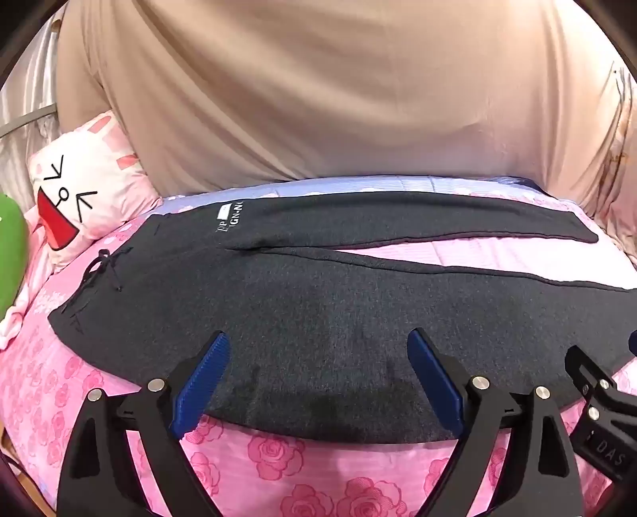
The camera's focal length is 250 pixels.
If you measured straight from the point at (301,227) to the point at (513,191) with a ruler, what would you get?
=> 48.6 centimeters
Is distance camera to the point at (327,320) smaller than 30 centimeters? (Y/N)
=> Y
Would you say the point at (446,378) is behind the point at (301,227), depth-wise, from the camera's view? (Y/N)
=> N
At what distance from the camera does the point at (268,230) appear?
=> 30.6 centimeters
